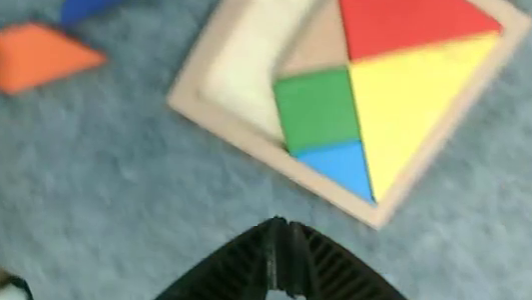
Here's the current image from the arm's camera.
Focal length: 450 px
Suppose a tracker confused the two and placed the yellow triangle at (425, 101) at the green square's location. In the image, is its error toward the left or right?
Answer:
Left
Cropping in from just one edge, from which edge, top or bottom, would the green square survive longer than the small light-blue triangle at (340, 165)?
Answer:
Bottom
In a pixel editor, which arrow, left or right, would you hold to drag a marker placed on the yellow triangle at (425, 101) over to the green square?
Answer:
Left
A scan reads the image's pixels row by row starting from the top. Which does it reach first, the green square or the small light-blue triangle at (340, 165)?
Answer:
The green square
